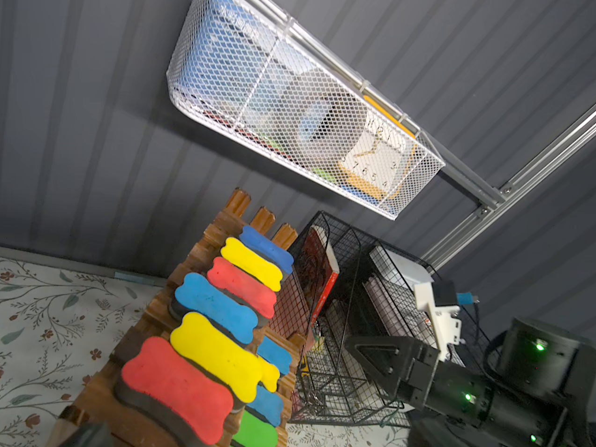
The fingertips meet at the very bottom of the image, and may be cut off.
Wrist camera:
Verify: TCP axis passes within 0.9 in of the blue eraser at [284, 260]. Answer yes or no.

No

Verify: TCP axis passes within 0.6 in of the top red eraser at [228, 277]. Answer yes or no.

No

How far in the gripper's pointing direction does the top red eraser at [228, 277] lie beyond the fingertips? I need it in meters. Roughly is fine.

About 0.13 m

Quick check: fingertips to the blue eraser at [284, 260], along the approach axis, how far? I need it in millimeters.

About 174 mm

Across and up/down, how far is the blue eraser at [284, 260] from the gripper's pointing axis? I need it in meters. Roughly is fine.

0.03 m to the right and 0.03 m down

